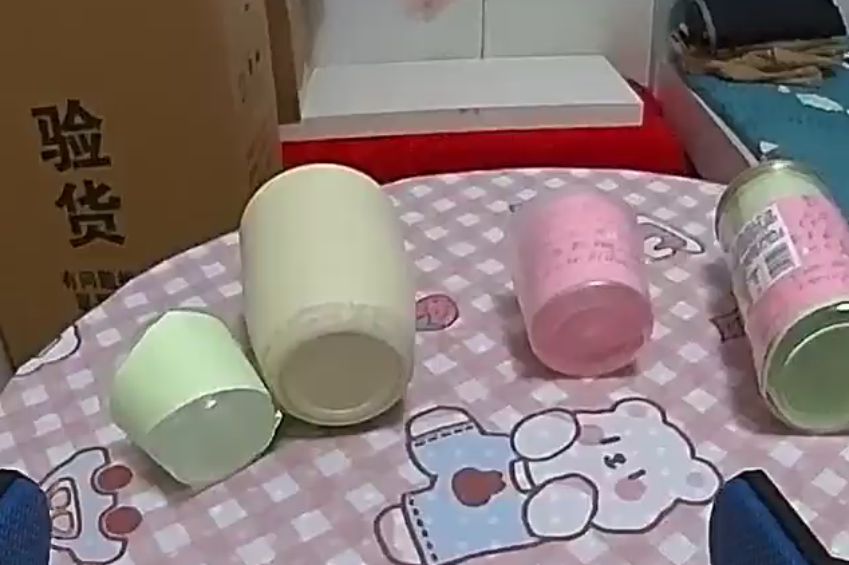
Left/right direction to push the brown cardboard box @ (95, 59) to the short pink cup @ (579, 240): right.
Left/right direction to push the short pink cup @ (579, 240) to the light green cup @ (192, 403): left.
the depth move for the brown cardboard box @ (95, 59) to reach the light green cup @ (192, 403), relative to the camera, is closer
the depth move for the short pink cup @ (579, 240) to reach the brown cardboard box @ (95, 59), relative to the camera, is farther
